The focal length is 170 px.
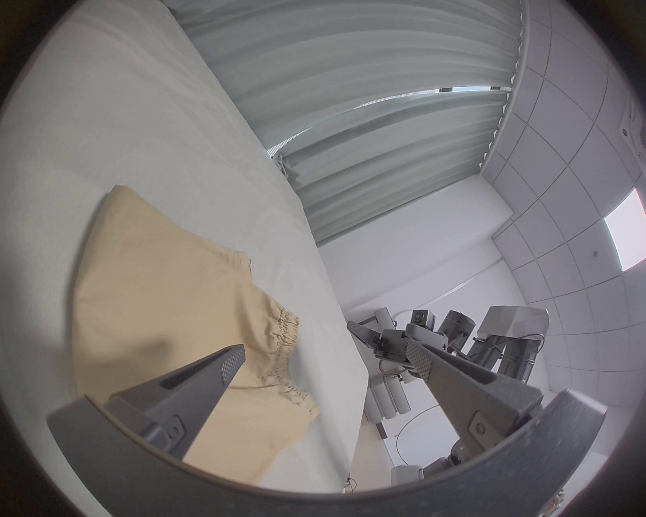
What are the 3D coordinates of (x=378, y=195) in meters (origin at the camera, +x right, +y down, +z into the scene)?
(0.588, -0.671, 1.743)

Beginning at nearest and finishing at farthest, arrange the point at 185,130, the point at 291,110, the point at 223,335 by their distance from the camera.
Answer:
the point at 223,335
the point at 185,130
the point at 291,110

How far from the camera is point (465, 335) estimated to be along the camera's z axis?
0.747ft

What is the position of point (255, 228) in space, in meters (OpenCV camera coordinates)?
(-0.154, -0.069, 0.379)

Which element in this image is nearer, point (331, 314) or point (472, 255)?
point (331, 314)

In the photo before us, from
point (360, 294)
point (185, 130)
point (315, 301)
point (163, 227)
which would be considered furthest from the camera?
point (360, 294)

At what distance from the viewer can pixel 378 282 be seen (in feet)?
6.573

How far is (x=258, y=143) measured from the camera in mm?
861

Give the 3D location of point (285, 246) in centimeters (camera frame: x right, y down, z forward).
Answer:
(-11.7, -4.0, 54.3)

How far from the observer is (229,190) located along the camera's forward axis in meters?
0.331

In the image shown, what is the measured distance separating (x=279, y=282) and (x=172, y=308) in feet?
0.903

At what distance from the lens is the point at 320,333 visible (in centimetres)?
47.9

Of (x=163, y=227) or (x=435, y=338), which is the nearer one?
(x=163, y=227)

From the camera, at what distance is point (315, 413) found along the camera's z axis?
175 millimetres

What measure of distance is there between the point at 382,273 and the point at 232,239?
6.418 feet

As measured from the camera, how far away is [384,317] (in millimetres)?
2093

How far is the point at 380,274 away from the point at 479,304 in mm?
1756

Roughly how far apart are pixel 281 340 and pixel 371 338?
5.53 inches

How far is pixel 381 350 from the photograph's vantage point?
250mm

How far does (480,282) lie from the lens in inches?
82.97

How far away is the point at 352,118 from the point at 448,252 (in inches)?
73.77

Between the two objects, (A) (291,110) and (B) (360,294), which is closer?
(A) (291,110)

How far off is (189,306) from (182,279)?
24 millimetres
